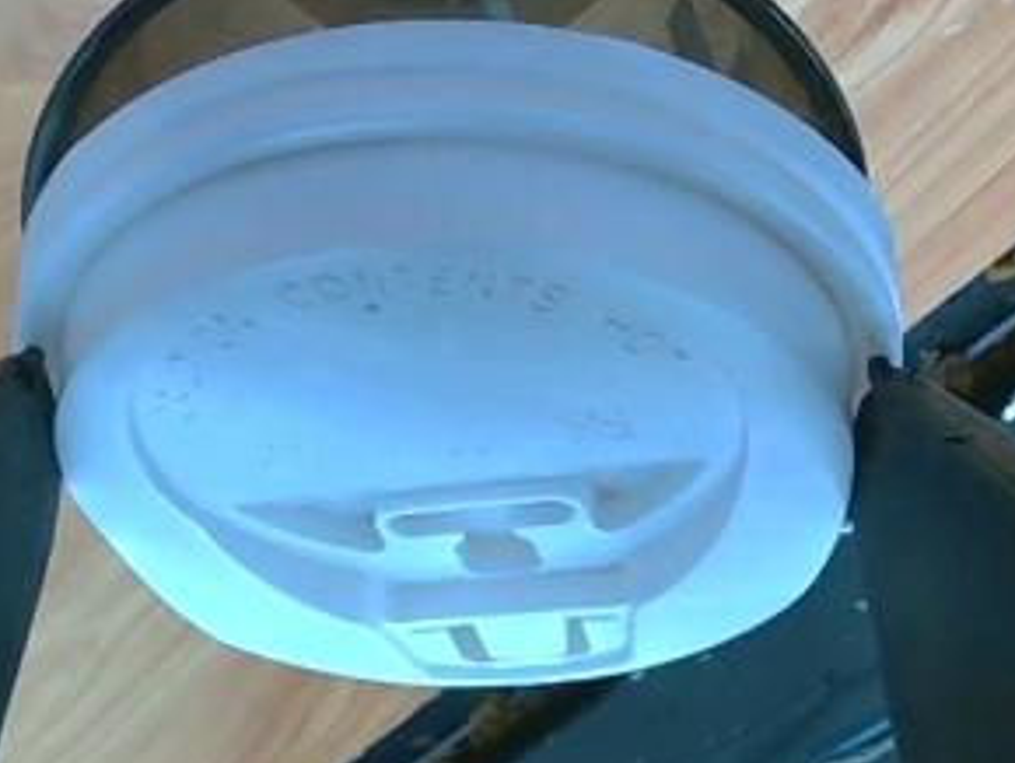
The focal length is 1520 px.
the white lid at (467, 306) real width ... 7.7 cm
